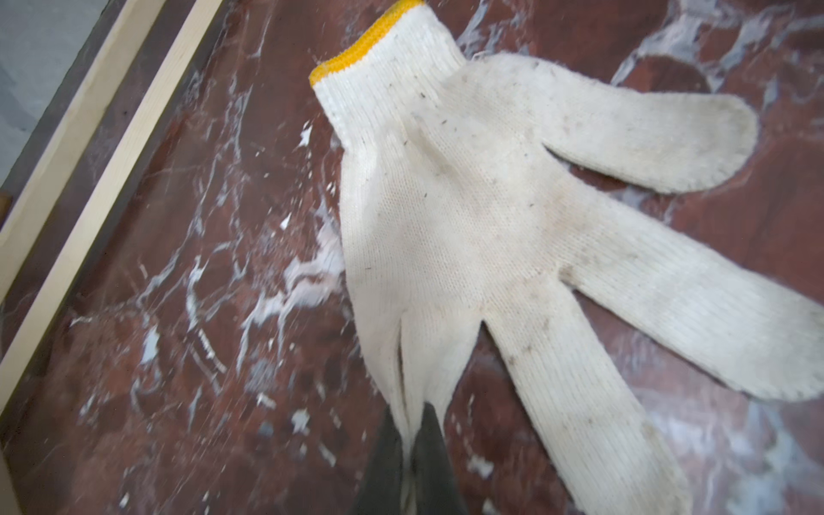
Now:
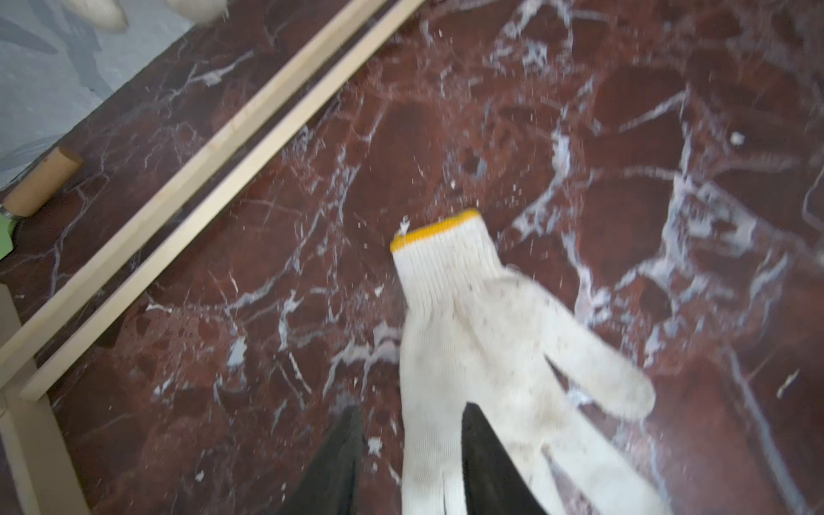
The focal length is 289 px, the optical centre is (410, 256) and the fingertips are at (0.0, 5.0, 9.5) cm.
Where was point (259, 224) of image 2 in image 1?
[161, 195]
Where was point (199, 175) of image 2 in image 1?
[66, 153]
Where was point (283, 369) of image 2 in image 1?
[195, 351]
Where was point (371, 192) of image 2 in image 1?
[266, 110]
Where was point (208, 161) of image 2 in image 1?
[70, 132]
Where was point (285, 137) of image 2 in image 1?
[170, 87]
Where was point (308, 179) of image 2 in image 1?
[203, 126]
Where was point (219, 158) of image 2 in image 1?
[85, 126]
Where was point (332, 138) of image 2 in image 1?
[222, 71]
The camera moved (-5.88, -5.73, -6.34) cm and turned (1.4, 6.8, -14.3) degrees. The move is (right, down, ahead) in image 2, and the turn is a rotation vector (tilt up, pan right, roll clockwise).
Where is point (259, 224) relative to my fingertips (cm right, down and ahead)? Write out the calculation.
Same point in image 1: (161, 195)
Lens distortion: small
Without the rotation = (161, 195) rotated by (-1.4, -6.8, 14.3) degrees = (123, 125)
Shift in x = 123 - 259 = -136 px
Pixels from centre = 123 - 410 = -287 px
Depth = (focal length · move right - pixels from centre · move ahead) / shift = (289 · (-5.88) - (-287) · (-6.34)) / (-136) = (-1699.32 - 1819.58) / (-136) = -3518.9 / (-136) = 25.9 cm
Right of the camera ≈ -13.5 cm
Down from the camera ≈ -2.7 cm
From the fingertips = (right, down, depth) - fingertips = (-13.5, -2.7, 25.9) - (0.0, 5.0, 9.5) = (-13.5, -7.7, 16.4) cm
Between the fingers? no
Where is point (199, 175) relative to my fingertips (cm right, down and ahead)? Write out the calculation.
Same point in image 1: (66, 153)
Lens distortion: small
Without the rotation = (66, 153) rotated by (-1.4, -6.8, 14.3) degrees = (19, 47)
Shift in x = 19 - 199 = -180 px
Pixels from centre = 19 - 410 = -391 px
Depth = (focal length · move right - pixels from centre · move ahead) / shift = (289 · (-5.88) - (-391) · (-6.34)) / (-180) = (-1699.32 - 2478.94) / (-180) = -4178.26 / (-180) = 23.2 cm
Right of the camera ≈ -16.9 cm
Down from the camera ≈ -6.1 cm
From the fingertips = (right, down, depth) - fingertips = (-16.9, -6.1, 23.2) - (0.0, 5.0, 9.5) = (-16.9, -11.1, 13.7) cm
Between the fingers? no
